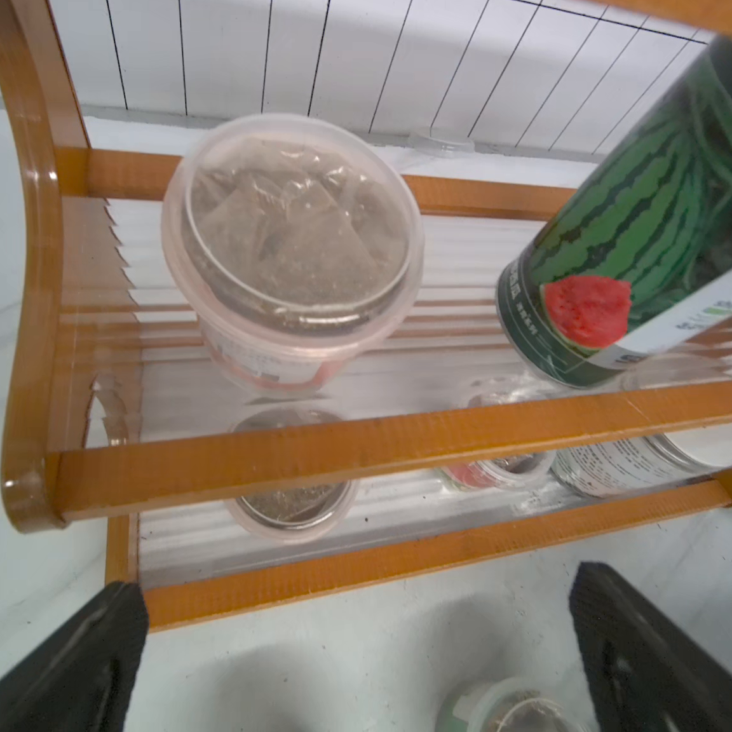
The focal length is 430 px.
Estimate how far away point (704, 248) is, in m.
0.134
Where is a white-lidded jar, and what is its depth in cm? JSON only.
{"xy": [293, 219], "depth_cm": 12.5}
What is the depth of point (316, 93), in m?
0.438
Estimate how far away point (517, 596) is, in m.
0.315
